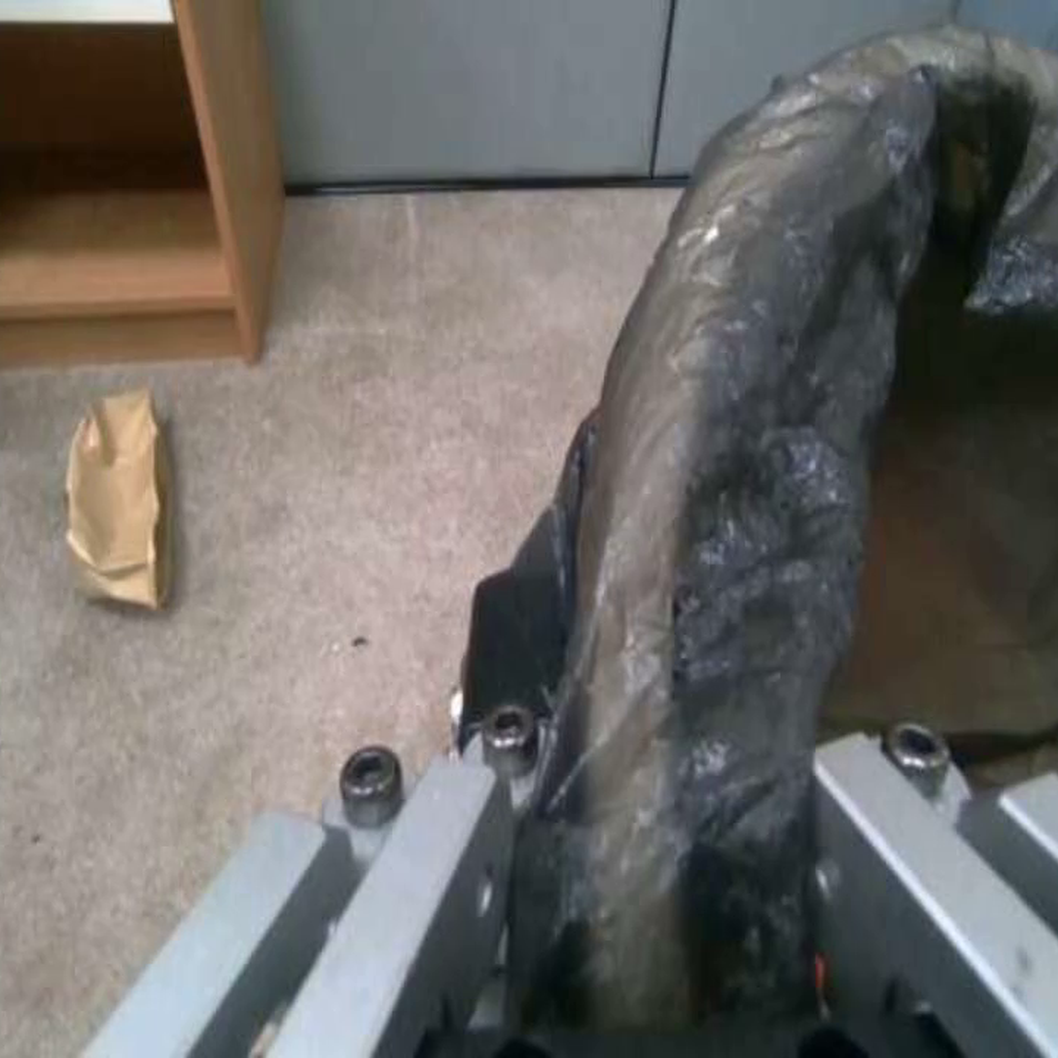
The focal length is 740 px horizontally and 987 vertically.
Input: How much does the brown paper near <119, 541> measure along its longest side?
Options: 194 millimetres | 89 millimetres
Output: 194 millimetres
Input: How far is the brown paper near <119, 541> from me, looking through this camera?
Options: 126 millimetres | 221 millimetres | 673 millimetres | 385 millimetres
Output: 673 millimetres
